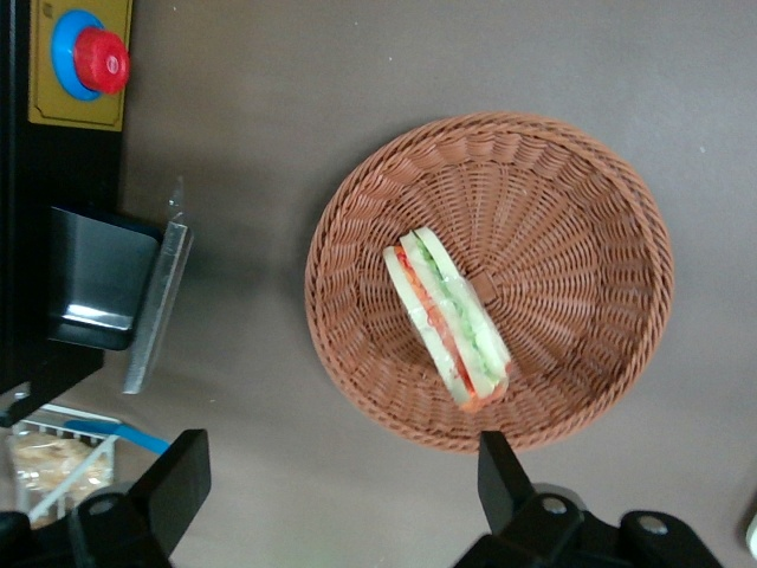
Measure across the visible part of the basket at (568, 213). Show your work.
Physical size ≈ 29.0 cm
Edges: (306, 299), (673, 265)
Size in pixels = sqrt((673 - 306)^2 + (299 - 265)^2) = 369 px
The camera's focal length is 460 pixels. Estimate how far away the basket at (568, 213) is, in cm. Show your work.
Distance = focal length * physical size / size in pixels = 460 * 29.0 / 369 = 36.2 cm
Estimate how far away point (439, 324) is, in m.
0.344
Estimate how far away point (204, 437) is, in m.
0.144
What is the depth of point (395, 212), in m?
0.397
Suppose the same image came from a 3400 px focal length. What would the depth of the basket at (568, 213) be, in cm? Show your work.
Distance = focal length * physical size / size in pixels = 3400 * 29.0 / 369 = 267.2 cm
